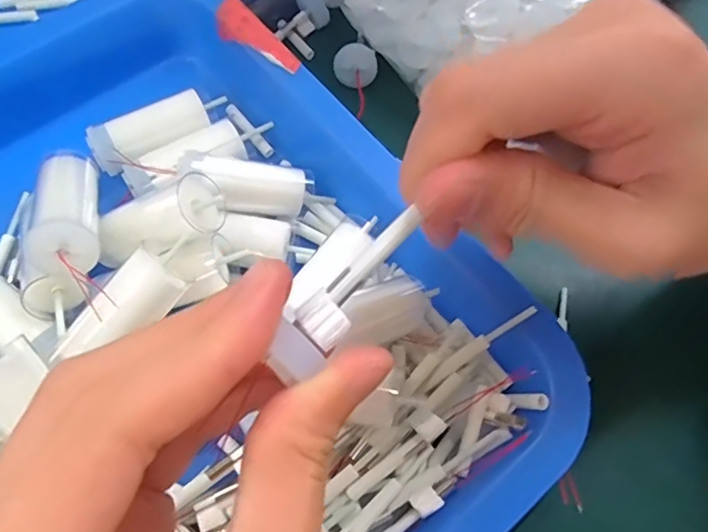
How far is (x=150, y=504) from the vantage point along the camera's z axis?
0.124 meters

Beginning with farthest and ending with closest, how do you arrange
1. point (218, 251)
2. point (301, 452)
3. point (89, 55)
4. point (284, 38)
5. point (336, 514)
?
1. point (284, 38)
2. point (89, 55)
3. point (218, 251)
4. point (336, 514)
5. point (301, 452)

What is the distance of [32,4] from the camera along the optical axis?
285mm

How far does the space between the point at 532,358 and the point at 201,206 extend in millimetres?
124

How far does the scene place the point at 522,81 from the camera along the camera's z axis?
0.366ft

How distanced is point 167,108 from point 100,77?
0.156 ft

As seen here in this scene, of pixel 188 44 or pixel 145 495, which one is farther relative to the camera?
pixel 188 44

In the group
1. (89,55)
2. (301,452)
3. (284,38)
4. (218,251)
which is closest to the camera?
(301,452)

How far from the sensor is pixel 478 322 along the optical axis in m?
0.208

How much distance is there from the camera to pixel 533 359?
19.1 cm

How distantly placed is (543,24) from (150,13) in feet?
0.561

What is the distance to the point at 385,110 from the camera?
0.938 ft

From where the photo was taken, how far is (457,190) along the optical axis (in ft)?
0.392

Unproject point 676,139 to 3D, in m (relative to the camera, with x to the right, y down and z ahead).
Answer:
(0.068, -0.027, 0.118)

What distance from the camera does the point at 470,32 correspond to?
0.237m

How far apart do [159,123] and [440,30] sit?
12.7 cm

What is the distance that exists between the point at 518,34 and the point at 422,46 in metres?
0.041

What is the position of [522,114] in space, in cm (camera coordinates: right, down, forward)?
(3.5, -3.1, 11.5)

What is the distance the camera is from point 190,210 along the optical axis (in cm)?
18.4

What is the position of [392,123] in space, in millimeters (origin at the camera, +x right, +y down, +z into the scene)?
(20, -74, 288)

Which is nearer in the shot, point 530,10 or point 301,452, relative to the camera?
point 301,452

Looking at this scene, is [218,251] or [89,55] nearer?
[218,251]

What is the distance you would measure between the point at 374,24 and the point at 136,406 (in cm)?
22.1
